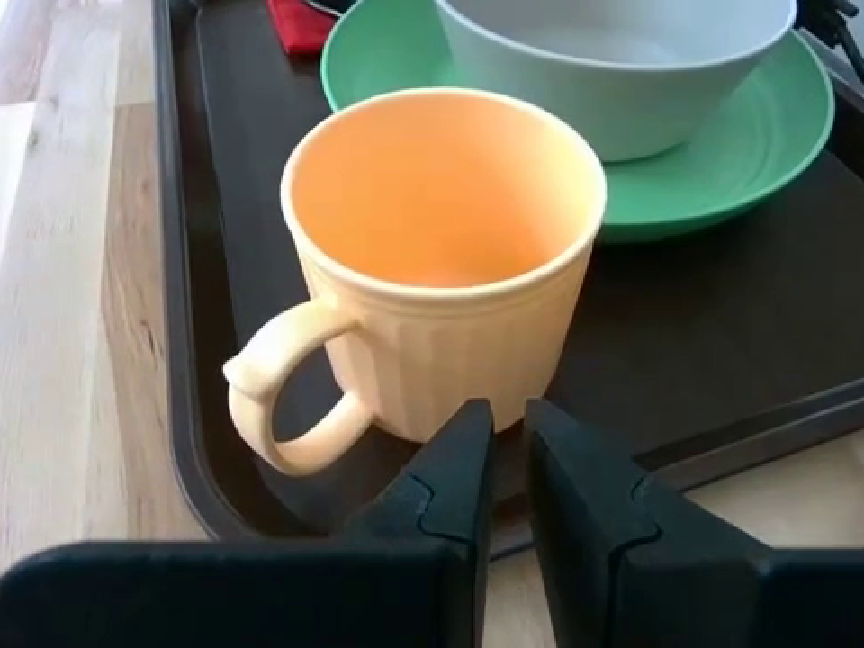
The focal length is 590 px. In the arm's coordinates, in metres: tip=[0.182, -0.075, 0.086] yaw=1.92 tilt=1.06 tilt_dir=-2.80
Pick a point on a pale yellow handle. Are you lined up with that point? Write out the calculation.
Pale yellow handle: pixel (290, 335)
Going straight down, the gripper lands at: (492, 588)
Gap right in the image ≈ -0.051 m
Gap up in the image ≈ 0.032 m
Image right, in the arm's axes = (cos(yaw), sin(yaw)) = (cos(1.92), sin(1.92)) = (-0.342, 0.940)
Image up, in the arm's axes = (-sin(yaw), cos(yaw)) = (-0.940, -0.342)
Move = gap right × image right + gap up × image up = -0.051 × (-0.342, 0.940) + 0.032 × (-0.940, -0.342) = (-0.013, -0.059) m
Goal = tip + move = (0.182, -0.075) + (-0.013, -0.059) = (0.169, -0.134) m
Distance to move = √((-0.013)² + (-0.059)²) = 0.060 m
Lined up (within 0.02 m)? 0.060 ≥ 0.02, so no
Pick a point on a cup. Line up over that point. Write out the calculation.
Cup: pixel (443, 180)
Going straight down, the gripper lands at: (492, 588)
Gap right in the image ≈ -0.016 m
Gap up in the image ≈ 0.111 m
Image right, in the arm's axes = (cos(yaw), sin(yaw)) = (cos(1.92), sin(1.92)) = (-0.342, 0.940)
Image up, in the arm's axes = (-sin(yaw), cos(yaw)) = (-0.940, -0.342)
Move = gap right × image right + gap up × image up = -0.016 × (-0.342, 0.940) + 0.111 × (-0.940, -0.342) = (-0.099, -0.053) m
Goal = tip + move = (0.182, -0.075) + (-0.099, -0.053) = (0.083, -0.128) m
Distance to move = √((-0.099)² + (-0.053)²) = 0.112 m
Lined up before the move (within 0.02 m)? 0.112 ≥ 0.02, so no
